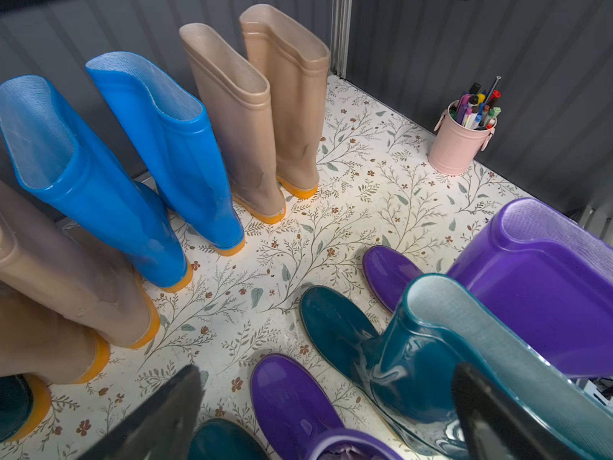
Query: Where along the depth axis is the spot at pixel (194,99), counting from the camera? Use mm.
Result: 262 mm
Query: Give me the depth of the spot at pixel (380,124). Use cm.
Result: 65.5 cm
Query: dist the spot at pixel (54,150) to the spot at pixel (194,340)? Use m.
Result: 0.284 m
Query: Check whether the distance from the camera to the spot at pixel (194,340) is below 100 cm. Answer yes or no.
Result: yes
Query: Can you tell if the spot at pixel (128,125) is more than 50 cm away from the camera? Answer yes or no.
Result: no
